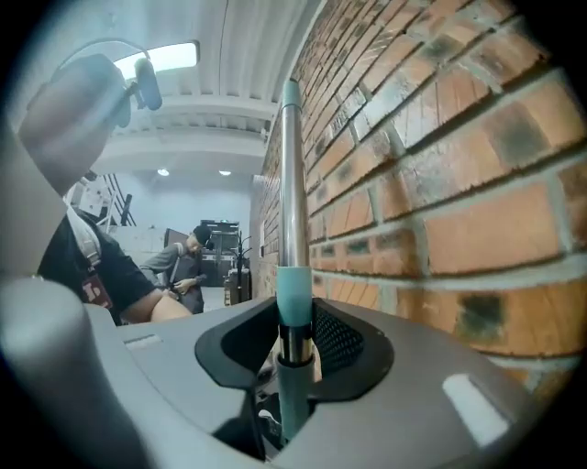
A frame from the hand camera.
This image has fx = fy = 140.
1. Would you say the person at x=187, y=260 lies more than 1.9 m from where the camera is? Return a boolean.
false
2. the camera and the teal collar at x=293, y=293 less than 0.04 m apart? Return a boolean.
false
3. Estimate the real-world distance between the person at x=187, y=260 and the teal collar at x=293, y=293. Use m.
~1.34 m
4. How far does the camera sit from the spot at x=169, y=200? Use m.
~3.61 m
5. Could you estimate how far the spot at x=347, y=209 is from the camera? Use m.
~0.21 m
